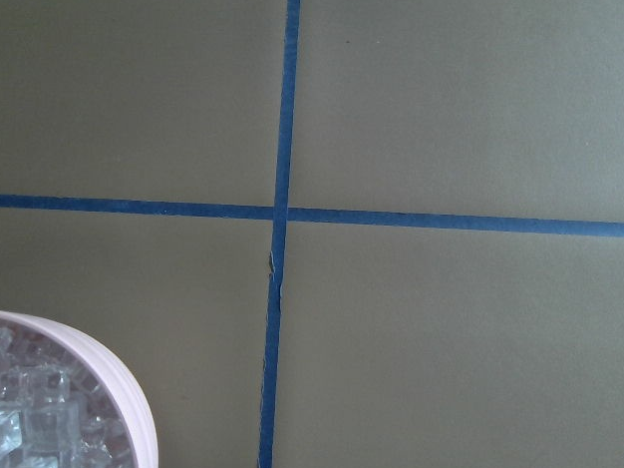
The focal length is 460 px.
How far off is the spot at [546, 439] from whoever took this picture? 32.8 cm, roughly.
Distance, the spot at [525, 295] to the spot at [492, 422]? That's roughly 9.4 cm.
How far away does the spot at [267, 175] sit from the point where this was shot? Somewhere near 34.9 cm.
